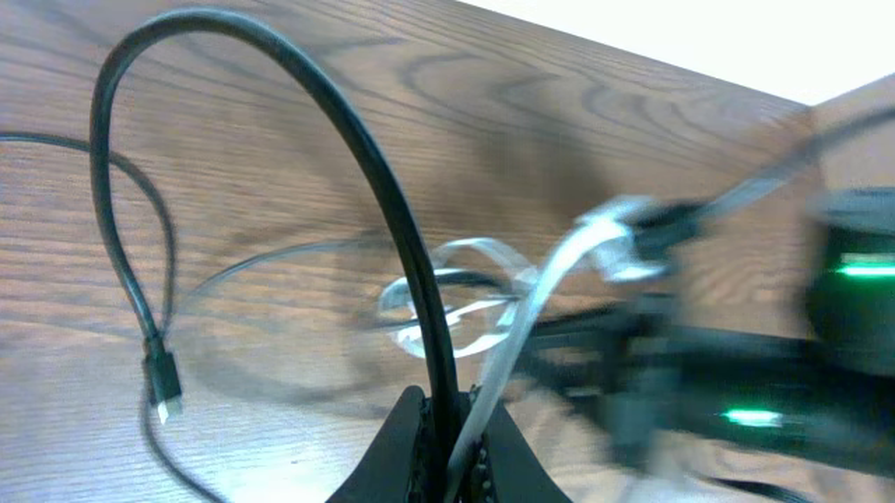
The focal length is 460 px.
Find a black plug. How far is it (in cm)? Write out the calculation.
Position in the image: (160, 368)
Opposite edges: (154, 338), (169, 415)
Span in the image = sqrt((169 - 154)^2 + (415 - 338)^2) = 78 px
True span ≈ 5.6 cm
Depth = focal length * true span / span in the image = 460 * 5.6 / 78 = 33.0 cm
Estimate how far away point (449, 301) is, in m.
0.433
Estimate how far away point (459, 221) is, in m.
0.454
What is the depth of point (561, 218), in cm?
51.5
